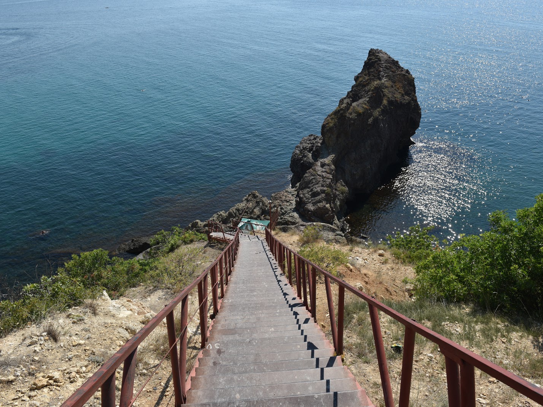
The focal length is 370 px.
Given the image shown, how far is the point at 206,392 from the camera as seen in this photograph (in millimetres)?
3897

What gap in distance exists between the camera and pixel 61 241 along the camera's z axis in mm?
29080

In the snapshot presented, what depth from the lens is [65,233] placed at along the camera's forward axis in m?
30.1

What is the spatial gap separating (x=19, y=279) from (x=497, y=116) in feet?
185

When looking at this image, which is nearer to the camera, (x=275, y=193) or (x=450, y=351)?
(x=450, y=351)

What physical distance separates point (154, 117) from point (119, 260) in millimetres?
40763

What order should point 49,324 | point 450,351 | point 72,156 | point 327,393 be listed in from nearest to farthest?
point 450,351, point 327,393, point 49,324, point 72,156

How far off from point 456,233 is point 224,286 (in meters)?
25.2

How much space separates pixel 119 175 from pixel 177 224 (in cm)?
1144

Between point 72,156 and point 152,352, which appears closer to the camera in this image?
point 152,352

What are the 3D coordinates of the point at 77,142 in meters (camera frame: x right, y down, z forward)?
(-23.20, -7.30, 45.35)

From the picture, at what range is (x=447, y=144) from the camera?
4329cm

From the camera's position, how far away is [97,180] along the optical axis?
1495 inches

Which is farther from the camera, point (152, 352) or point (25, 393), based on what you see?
point (152, 352)

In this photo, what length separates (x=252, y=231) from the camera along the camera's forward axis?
25.2m

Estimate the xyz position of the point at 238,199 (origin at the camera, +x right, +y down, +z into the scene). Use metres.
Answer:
(-3.18, -0.42, 35.80)

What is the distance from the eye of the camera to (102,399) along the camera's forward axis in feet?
7.57

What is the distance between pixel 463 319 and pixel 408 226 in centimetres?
2345

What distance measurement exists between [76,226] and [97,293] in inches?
970

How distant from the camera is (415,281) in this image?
11781 mm

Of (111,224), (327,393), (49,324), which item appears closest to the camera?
(327,393)

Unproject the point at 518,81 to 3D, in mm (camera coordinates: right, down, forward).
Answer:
(41981, -20748, 62618)

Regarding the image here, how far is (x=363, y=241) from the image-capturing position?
2703 cm
